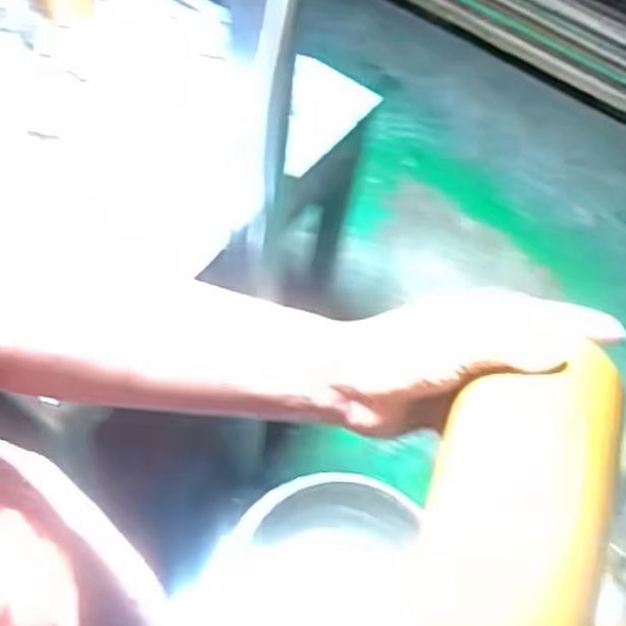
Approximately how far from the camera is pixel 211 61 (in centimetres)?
103.6

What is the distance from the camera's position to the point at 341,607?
135.5 centimetres

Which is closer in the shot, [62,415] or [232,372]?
[232,372]

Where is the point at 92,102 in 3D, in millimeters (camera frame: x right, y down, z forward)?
(-267, -256, 957)

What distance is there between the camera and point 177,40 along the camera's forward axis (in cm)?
106.5

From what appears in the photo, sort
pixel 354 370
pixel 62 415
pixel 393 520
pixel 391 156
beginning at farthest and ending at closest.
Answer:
1. pixel 391 156
2. pixel 393 520
3. pixel 62 415
4. pixel 354 370

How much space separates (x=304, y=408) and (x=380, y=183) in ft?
4.85

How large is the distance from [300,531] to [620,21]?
1323 mm

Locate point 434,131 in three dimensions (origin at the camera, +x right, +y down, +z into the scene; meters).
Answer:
(0.306, -0.458, 2.001)

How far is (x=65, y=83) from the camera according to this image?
993mm

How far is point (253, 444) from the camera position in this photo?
1.55 metres

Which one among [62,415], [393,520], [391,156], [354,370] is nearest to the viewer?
[354,370]

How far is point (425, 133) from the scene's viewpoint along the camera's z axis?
199.8 centimetres

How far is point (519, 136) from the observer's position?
200.2 centimetres

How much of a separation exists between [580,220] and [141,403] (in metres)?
1.63

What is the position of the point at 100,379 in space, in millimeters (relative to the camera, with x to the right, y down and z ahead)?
(-112, 34, 430)

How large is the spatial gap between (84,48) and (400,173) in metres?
0.99

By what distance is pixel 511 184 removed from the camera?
191.4cm

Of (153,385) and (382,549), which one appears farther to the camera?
(382,549)

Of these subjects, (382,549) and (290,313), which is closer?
(290,313)

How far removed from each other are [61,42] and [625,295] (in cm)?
132.8

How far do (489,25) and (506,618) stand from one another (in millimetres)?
1411

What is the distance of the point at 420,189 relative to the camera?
1.89m
